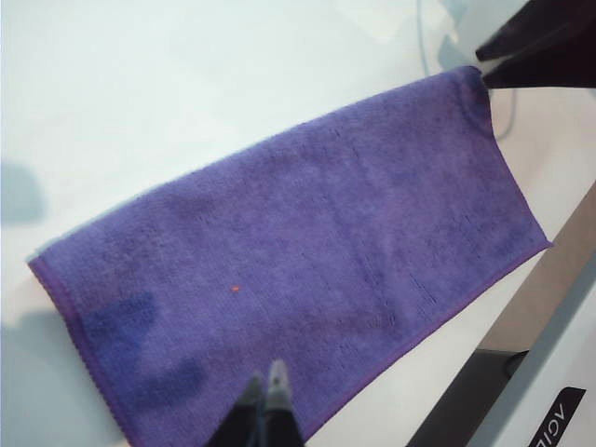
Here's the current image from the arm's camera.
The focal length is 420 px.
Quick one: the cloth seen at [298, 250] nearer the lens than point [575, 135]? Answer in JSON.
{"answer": true}

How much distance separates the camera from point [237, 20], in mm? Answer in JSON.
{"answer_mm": 237}

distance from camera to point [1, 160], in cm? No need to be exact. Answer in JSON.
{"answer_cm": 18}

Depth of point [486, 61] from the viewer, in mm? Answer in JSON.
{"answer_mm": 310}

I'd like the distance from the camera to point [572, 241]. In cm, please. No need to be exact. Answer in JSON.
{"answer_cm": 41}

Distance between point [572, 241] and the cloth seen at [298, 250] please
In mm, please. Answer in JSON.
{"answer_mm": 315}

